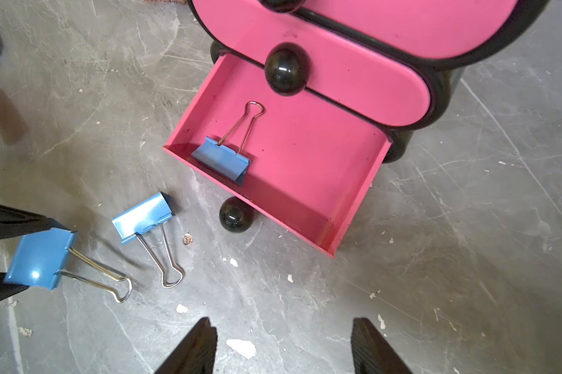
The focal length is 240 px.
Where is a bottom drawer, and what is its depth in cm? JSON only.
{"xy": [316, 151], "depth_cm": 23.6}
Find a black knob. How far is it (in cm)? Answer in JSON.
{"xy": [287, 63], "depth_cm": 15.2}
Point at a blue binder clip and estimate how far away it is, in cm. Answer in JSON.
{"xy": [152, 212], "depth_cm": 22.4}
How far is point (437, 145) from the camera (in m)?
0.24
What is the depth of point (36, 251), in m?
0.20
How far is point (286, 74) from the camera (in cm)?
15.4
